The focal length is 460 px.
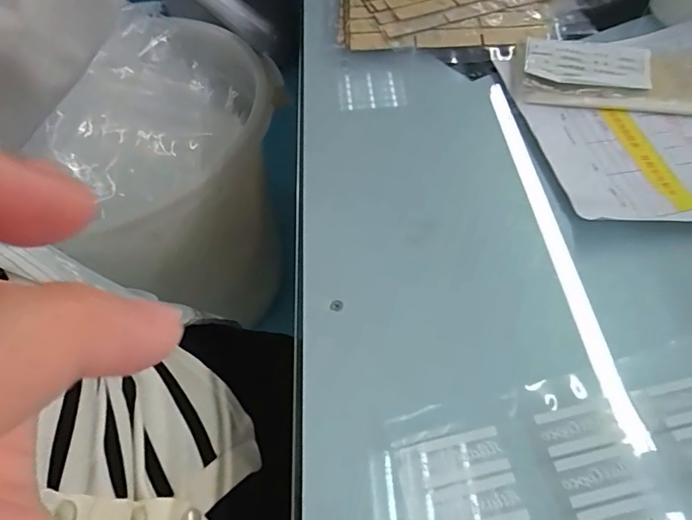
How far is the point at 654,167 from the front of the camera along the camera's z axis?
12.92 inches

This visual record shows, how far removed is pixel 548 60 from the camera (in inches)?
14.63

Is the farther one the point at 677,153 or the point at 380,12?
the point at 380,12

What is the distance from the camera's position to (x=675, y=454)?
229mm

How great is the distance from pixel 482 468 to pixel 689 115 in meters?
0.315

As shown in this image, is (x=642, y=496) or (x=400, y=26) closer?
(x=642, y=496)

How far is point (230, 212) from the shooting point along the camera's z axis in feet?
3.358

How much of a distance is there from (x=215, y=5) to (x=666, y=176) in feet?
1.546

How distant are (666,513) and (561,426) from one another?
0.053 meters

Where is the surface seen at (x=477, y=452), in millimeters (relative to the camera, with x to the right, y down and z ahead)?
(65, 95, 235)

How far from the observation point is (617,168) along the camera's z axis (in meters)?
0.327

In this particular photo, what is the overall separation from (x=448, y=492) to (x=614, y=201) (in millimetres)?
217

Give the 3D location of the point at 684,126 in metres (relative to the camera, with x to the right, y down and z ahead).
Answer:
(0.259, -0.103, 0.345)

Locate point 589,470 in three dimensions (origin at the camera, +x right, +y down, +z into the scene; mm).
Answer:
(117, 101, 226)

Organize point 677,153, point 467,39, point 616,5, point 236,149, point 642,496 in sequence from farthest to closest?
point 236,149 → point 616,5 → point 467,39 → point 677,153 → point 642,496

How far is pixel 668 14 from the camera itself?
1.479ft

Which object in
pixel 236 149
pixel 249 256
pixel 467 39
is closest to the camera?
pixel 467 39

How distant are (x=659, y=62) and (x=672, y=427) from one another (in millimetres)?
294

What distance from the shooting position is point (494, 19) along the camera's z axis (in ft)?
1.376

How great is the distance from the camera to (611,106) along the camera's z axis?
36.0cm

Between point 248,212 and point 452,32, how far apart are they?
697 millimetres

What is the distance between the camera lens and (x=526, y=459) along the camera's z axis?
0.759ft

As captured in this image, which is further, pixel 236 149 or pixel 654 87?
pixel 236 149
